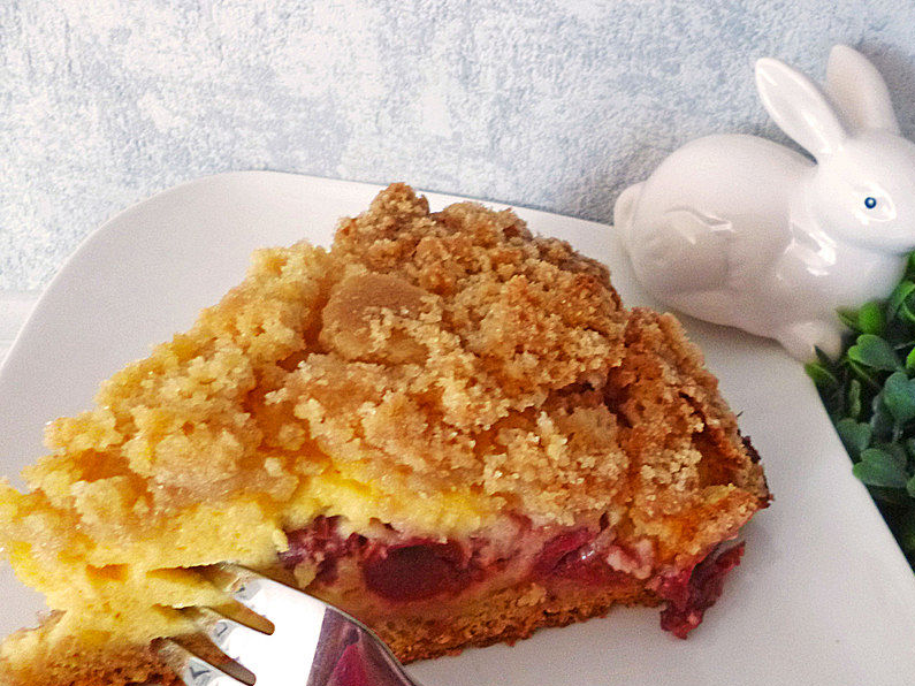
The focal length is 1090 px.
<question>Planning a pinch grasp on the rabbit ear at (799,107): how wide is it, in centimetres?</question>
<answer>1.2 centimetres</answer>
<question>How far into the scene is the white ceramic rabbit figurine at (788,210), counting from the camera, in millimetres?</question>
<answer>251 millimetres</answer>
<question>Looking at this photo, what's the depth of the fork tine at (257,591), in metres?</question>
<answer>0.196 metres</answer>
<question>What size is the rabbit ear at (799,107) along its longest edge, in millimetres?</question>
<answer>26 millimetres</answer>
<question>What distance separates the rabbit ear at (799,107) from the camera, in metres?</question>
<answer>0.243 metres</answer>
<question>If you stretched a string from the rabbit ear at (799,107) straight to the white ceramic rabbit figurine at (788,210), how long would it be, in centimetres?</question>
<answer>2.3 centimetres</answer>
